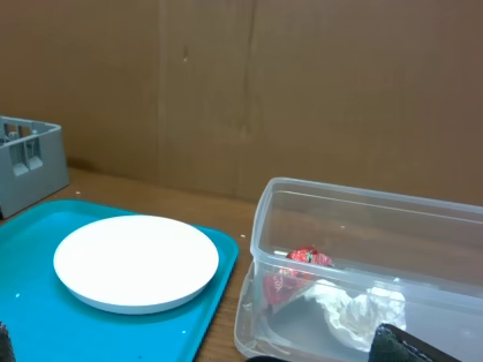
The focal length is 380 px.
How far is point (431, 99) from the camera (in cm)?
49.2
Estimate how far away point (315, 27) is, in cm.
50.7
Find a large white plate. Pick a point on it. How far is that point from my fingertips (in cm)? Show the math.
Where the fingertips would meet: pixel (188, 343), depth: about 9.5 cm
Large white plate: pixel (135, 261), depth: about 44.4 cm
Ahead = object depth - fingertip depth = 44.4 - 9.5 = 34.9 cm
Right of the fingertips: about -6.3 cm
Down from the fingertips: about 3.0 cm
Total distance = sqrt(ahead^2 + right^2 + down^2) = sqrt(34.9^2 + (-6.3)^2 + 3.0^2) = 35.6 cm
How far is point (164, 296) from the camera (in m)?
0.382
